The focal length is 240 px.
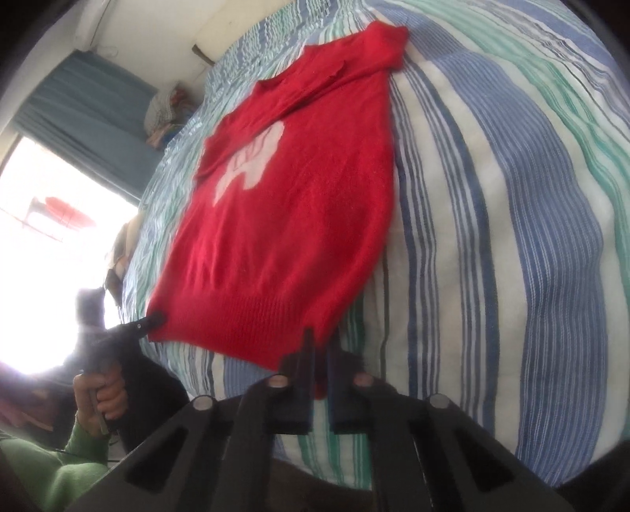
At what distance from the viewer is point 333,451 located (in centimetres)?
11.9

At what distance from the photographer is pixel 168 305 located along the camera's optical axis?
0.26 m

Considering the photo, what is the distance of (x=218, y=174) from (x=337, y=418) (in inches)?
13.91

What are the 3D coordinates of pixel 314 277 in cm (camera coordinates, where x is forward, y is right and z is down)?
(14.0, -0.2, 0.3)

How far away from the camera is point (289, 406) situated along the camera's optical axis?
0.07 metres

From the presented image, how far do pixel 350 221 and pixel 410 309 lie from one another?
62 mm

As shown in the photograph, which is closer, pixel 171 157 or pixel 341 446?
pixel 341 446

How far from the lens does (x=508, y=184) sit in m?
0.09

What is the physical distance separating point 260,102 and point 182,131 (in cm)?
123.4

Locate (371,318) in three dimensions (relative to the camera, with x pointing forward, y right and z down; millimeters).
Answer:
(117, 27, 23)

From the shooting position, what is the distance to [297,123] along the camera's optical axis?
22.3cm

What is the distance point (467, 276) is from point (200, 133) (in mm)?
852

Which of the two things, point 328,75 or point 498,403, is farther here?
point 328,75

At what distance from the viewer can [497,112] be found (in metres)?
0.10

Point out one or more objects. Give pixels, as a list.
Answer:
- blue curtain (79,110)

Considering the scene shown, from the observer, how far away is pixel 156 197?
71.6cm

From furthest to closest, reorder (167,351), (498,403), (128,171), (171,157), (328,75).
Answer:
(128,171) > (171,157) > (167,351) > (328,75) > (498,403)

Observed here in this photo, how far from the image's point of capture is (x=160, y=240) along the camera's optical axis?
1.369 feet
